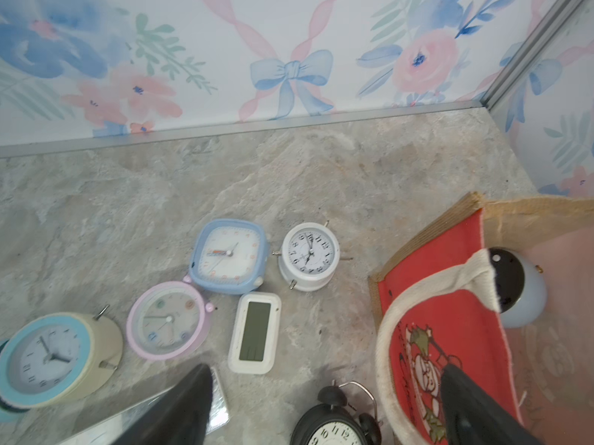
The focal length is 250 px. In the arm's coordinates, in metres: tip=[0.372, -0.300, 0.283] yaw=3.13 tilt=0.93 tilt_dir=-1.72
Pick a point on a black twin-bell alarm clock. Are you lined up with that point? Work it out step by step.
Black twin-bell alarm clock: pixel (333, 428)
Where the gripper would land if it went straight down: (295, 365)
Gap right in the picture ≈ 0.045 m
Gap up in the picture ≈ -0.059 m
Picture right, in the arm's axes = (cos(yaw), sin(yaw)) = (cos(3.13), sin(3.13)) = (-1.000, 0.012)
Picture up, in the arm's axes = (-sin(yaw), cos(yaw)) = (-0.012, -1.000)
Move = gap right * picture right + gap up * picture up = 0.045 * (-1.000, 0.012) + (-0.059) * (-0.012, -1.000) = (-0.044, 0.060) m
New position = tip + move = (0.372, -0.300) + (-0.044, 0.060) = (0.328, -0.240) m
Length of the move = sqrt((-0.044)^2 + 0.060^2) = 0.074 m
Lined up (within 0.02 m)? 0.074 >= 0.02, so no
